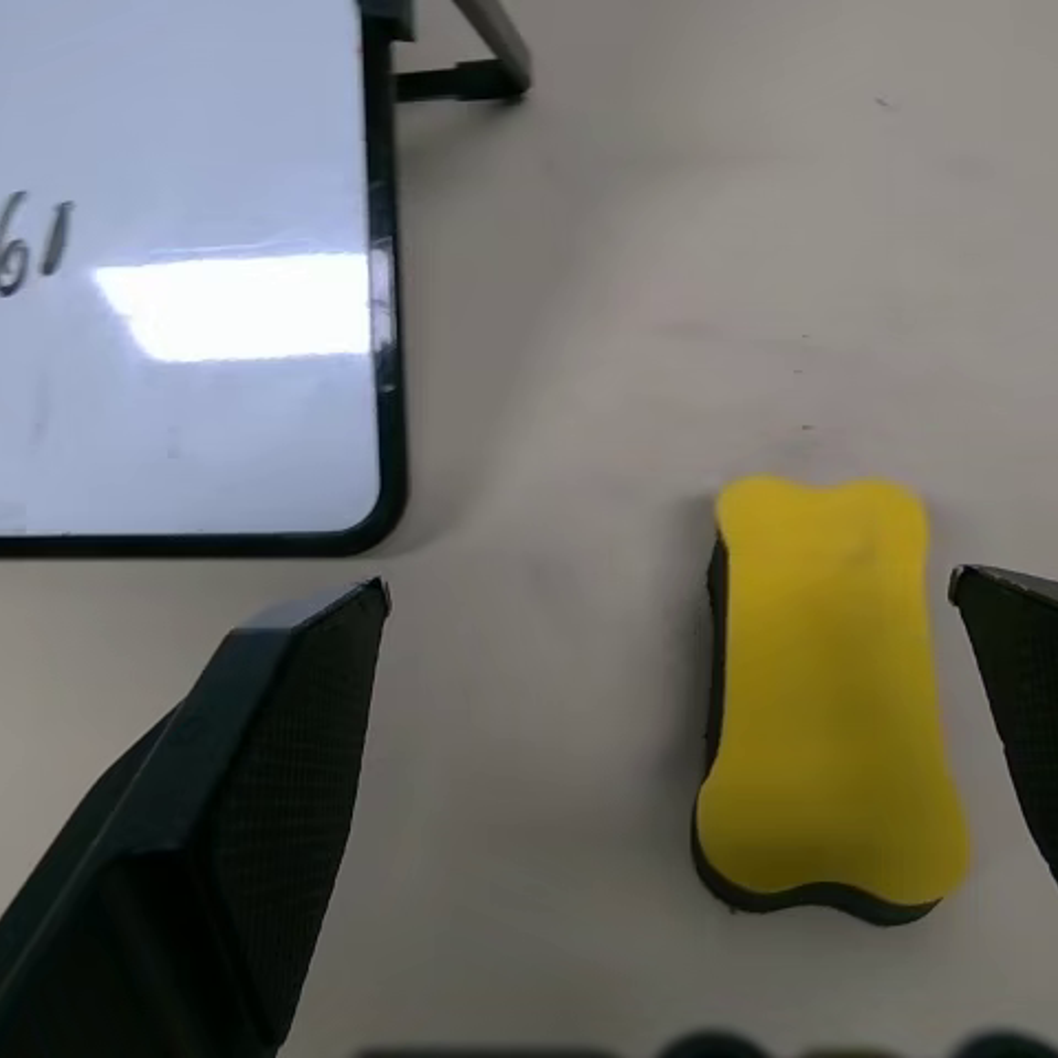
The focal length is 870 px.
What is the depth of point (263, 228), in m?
0.157
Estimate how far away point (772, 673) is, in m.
0.137
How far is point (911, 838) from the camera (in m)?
0.124
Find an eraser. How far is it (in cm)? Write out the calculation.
Position in the image: (829, 688)
Endpoints: (828, 907), (844, 484)
Apparent size = sqrt((844 - 828)^2 + (907 - 484)^2) = 423 px
Real size: about 6.8 cm
Distance from the camera = focal length * real size / apparent size = 870 * 6.8 / 423 = 14.0 cm
